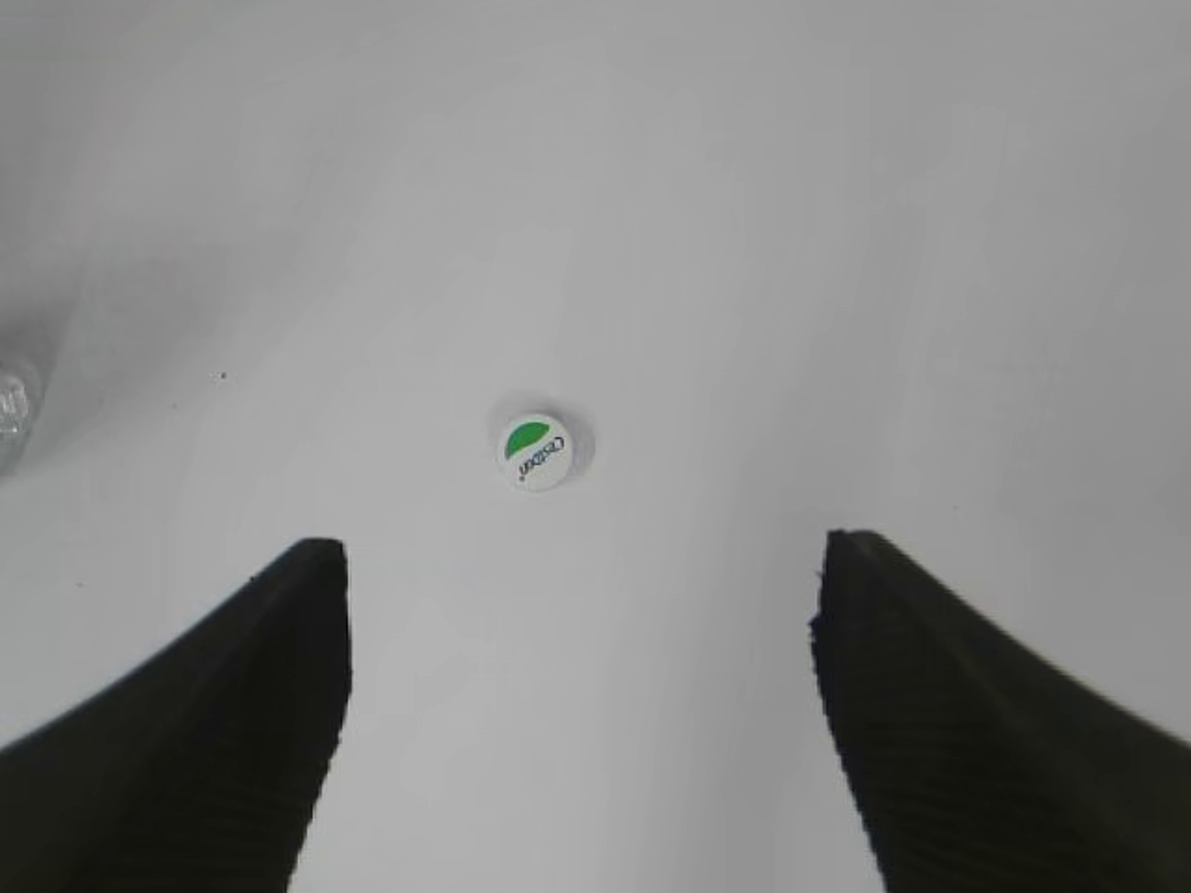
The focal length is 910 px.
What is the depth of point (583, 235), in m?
0.37
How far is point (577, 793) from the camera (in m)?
0.35
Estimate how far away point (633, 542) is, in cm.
35.9
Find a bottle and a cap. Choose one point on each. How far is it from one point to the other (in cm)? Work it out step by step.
Bottle: pixel (12, 399), depth ≈ 34.7 cm
Cap: pixel (536, 449), depth ≈ 34.9 cm
Offset in the image plane ≈ 19.9 cm
Depth offset = 34.9 - 34.7 = 0.2 cm
Straight-line distance = √(offset in the image plane² + depth offset²) = √(19.9² + 0.2²) = 19.9 cm
